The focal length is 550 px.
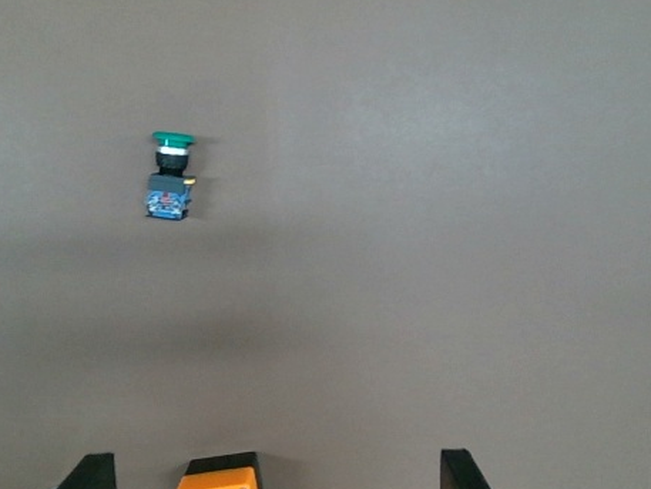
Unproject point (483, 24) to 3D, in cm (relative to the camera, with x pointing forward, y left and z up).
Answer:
(50.7, -14.3, 19.9)

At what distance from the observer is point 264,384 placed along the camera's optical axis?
1.801ft

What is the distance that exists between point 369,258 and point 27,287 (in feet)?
1.110

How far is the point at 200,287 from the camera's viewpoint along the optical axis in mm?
537

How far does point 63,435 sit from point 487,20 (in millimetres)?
580

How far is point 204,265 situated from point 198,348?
84 mm

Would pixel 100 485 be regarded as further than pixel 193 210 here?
No

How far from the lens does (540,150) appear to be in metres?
0.521

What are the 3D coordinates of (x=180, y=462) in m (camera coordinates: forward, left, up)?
(0.559, 0.150, -0.225)

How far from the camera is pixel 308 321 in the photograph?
0.541 m

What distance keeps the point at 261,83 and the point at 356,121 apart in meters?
0.095

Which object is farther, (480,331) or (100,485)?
(480,331)

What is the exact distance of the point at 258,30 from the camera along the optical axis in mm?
508

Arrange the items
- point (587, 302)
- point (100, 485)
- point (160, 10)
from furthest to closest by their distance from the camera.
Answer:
point (587, 302)
point (160, 10)
point (100, 485)

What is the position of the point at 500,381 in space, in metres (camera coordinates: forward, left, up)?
(0.548, -0.175, -0.137)

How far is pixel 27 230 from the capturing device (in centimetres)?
53.0

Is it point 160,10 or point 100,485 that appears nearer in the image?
point 100,485

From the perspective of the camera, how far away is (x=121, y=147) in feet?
1.709

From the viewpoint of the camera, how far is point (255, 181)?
1.721 ft

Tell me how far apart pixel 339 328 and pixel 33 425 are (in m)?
0.331

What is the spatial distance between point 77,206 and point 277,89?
22.2cm

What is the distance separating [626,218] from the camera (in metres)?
0.528

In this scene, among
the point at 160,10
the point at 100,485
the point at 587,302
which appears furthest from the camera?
the point at 587,302
